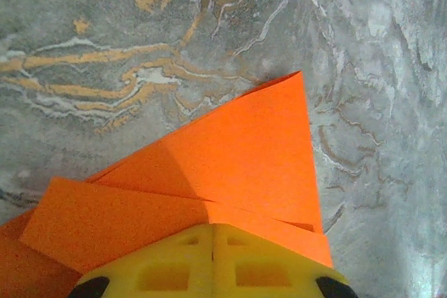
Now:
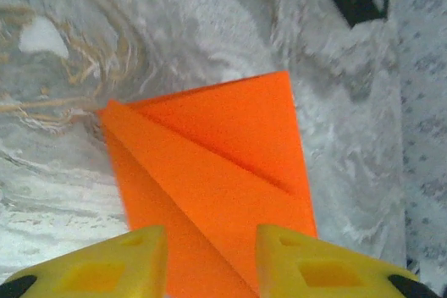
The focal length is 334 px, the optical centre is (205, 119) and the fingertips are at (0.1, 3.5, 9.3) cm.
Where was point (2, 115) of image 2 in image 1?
out of view
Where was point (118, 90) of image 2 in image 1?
[227, 32]
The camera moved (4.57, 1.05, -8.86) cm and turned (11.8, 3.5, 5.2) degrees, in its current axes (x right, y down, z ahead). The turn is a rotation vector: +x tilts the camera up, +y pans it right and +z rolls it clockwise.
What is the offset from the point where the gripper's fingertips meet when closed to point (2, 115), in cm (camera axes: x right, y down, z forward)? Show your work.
Match in image 1: out of view, so can't triangulate
Depth by eye ≈ 13.8 cm
Right of the camera = (x − centre x) × depth / focal length = (2 − 205) × 13.8 / 334 = -8.4 cm
Down from the camera = (y − centre y) × depth / focal length = (115 − 119) × 13.8 / 334 = -0.2 cm
Offset = (right, down, depth) − fingertips = (-8.4, -0.2, 13.8) − (0.1, 3.5, 9.3) = (-8.5, -3.7, 4.5) cm
Between the fingers? no
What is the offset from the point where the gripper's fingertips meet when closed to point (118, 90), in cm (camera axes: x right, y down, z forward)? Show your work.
Match in image 1: (227, 32)
Lens distortion: small
With the camera's turn undone = (227, 32) rotated by (-11.8, -3.5, -5.2) degrees = (202, 102)
Disparity in x = 202 − 118 = 84 px
Pixels from centre = 202 − 205 = -3 px
Depth = (focal length × move right − pixels from centre × move ahead) / disparity = (334 × 4.57 − (-3) × (-8.86)) / 84 = (1526.38 − 26.58) / 84 = 1499.8 / 84 = 17.9 cm
Right of the camera = (x − centre x) × depth / focal length = (118 − 205) × 17.9 / 334 = -4.7 cm
Down from the camera = (y − centre y) × depth / focal length = (90 − 119) × 17.9 / 334 = -1.6 cm
Offset = (right, down, depth) − fingertips = (-4.7, -1.6, 17.9) − (0.1, 3.5, 9.3) = (-4.8, -5.1, 8.6) cm
Between the fingers? no
